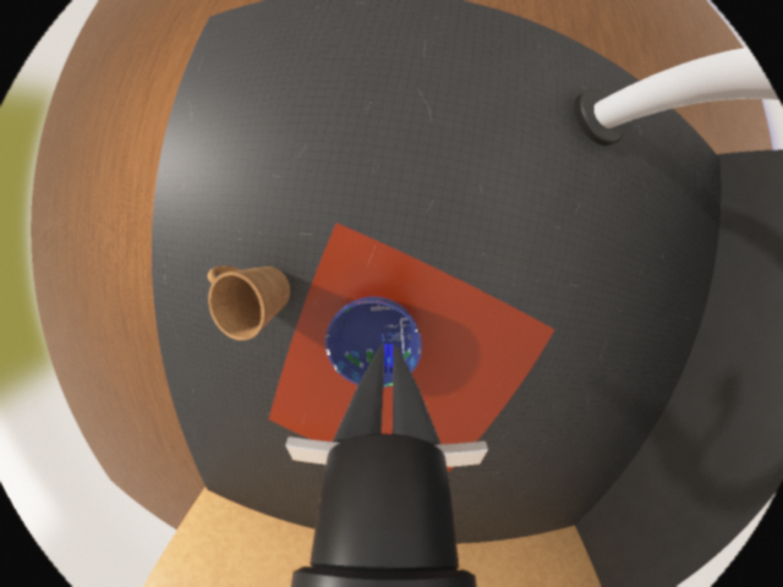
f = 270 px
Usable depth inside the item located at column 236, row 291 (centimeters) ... 8
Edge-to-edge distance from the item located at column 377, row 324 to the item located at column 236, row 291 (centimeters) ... 7
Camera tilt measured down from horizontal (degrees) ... 76
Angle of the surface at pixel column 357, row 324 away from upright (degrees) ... 90
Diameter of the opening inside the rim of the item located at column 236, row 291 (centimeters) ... 7
